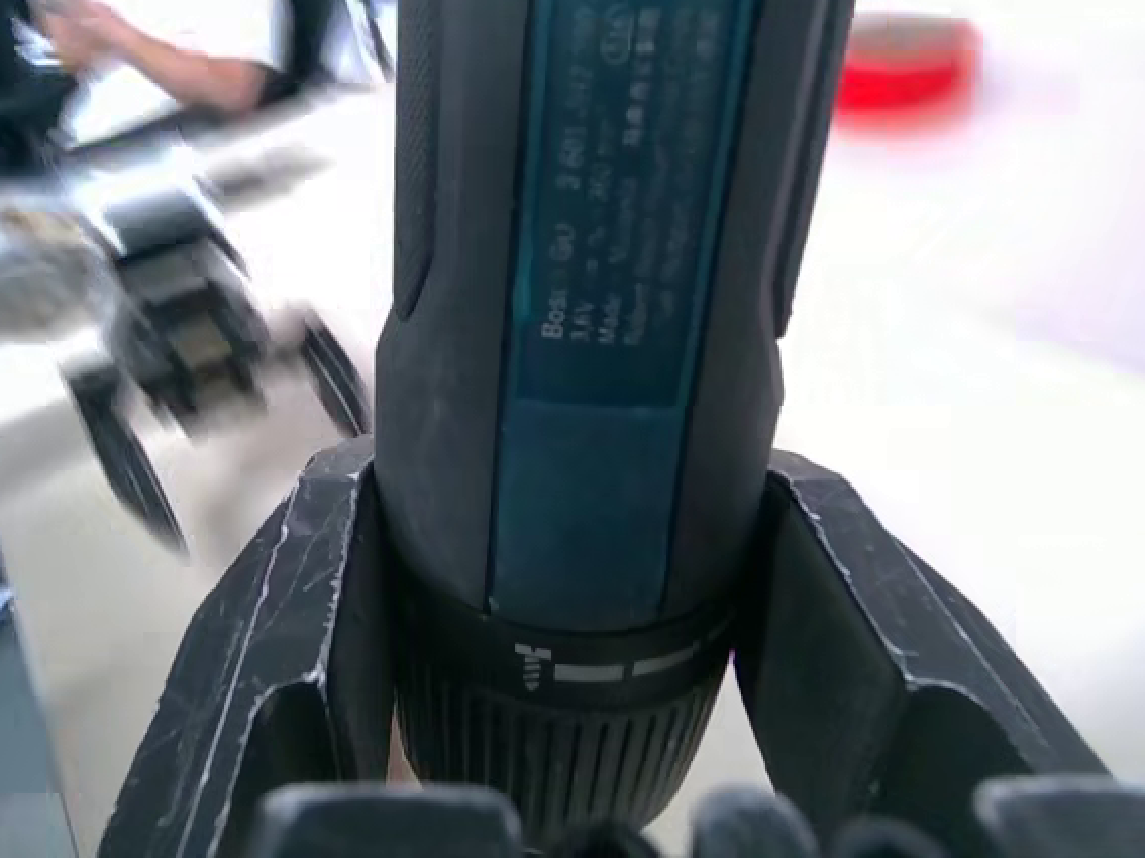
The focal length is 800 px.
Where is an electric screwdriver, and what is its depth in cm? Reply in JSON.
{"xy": [622, 51], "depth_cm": 5.5}
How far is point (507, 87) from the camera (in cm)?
5.7
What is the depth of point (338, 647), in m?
0.059
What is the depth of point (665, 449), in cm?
6.3
